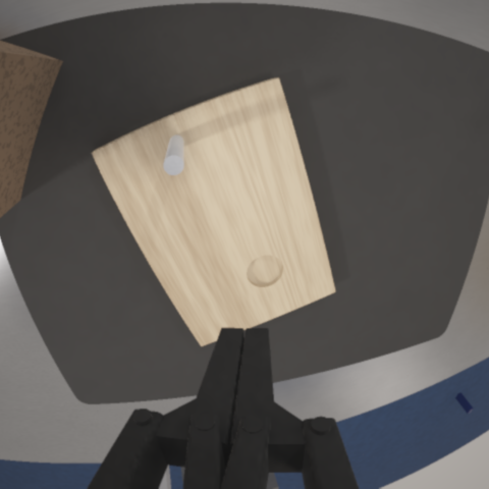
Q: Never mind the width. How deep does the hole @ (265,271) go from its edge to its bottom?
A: approx. 0.5 cm
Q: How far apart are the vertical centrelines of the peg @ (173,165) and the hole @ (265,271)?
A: approx. 12.2 cm
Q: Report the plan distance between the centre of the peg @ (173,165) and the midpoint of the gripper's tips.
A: approx. 5.1 cm
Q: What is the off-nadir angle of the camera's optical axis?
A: approx. 29 degrees
